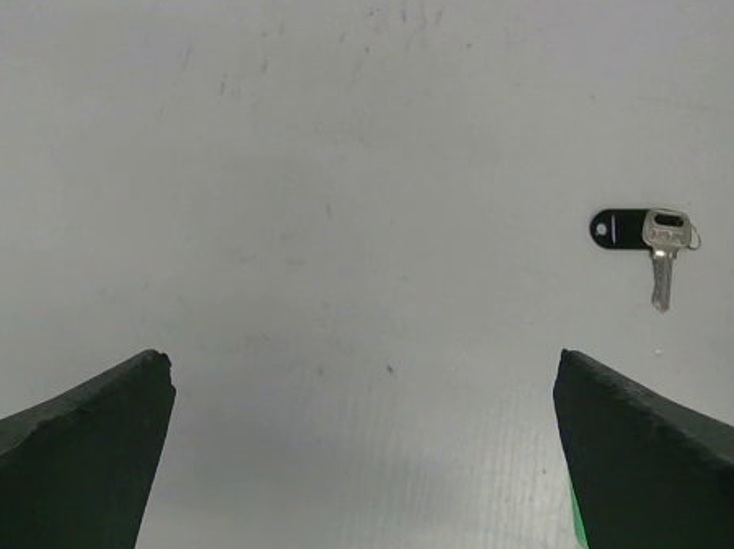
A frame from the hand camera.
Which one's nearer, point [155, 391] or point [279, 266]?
point [155, 391]
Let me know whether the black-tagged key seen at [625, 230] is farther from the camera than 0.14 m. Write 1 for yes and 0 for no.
1
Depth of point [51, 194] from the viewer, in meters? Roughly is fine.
0.35
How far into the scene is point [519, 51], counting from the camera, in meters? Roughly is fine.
0.36
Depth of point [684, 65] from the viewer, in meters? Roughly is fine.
0.36
